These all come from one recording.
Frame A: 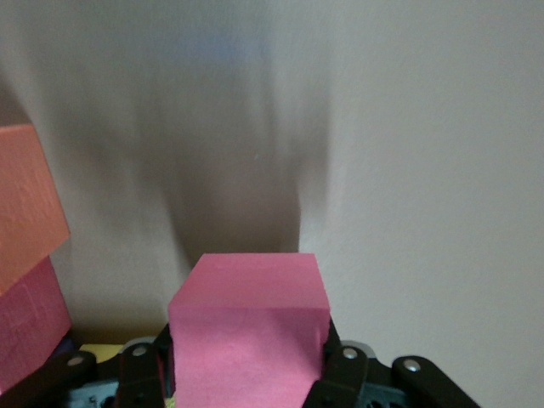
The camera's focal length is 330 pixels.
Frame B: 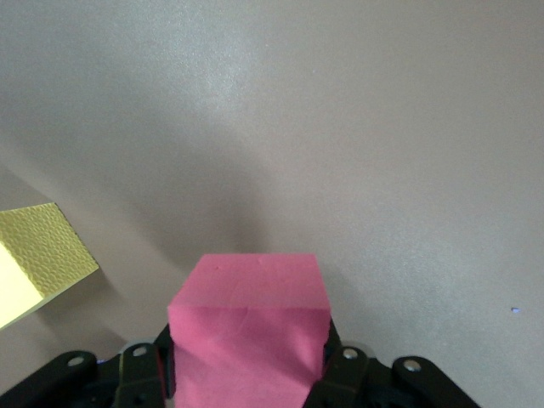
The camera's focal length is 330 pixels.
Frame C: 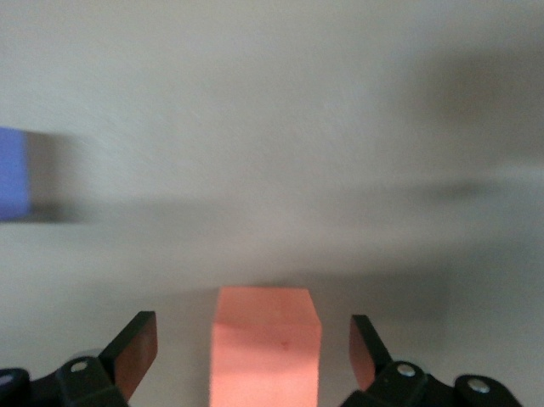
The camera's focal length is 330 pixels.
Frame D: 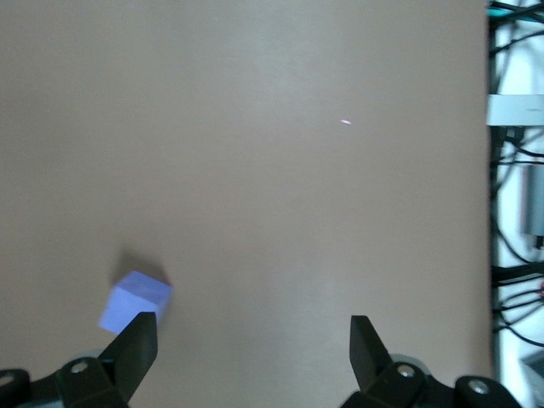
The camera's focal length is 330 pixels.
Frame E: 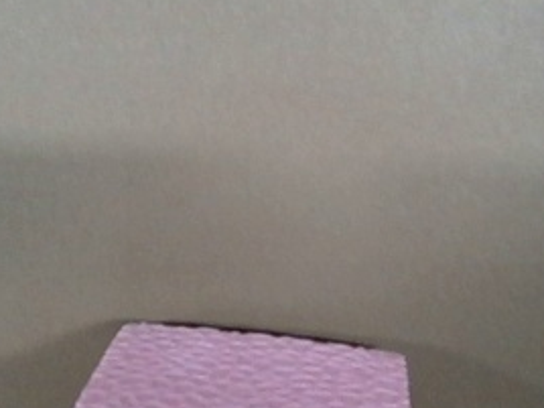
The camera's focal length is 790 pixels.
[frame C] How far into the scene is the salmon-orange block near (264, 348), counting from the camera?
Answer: 18 centimetres
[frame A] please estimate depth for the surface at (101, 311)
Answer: 20 centimetres
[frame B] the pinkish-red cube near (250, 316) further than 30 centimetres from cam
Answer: No
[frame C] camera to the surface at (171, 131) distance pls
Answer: 22 centimetres
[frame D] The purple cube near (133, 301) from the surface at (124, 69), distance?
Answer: 29 centimetres
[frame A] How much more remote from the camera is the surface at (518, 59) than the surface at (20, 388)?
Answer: 8 centimetres
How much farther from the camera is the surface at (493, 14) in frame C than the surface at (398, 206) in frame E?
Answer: 5 centimetres
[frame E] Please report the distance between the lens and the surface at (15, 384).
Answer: 18 centimetres
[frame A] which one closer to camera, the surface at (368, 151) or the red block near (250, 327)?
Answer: The red block near (250, 327)
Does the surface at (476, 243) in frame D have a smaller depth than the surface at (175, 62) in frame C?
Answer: No
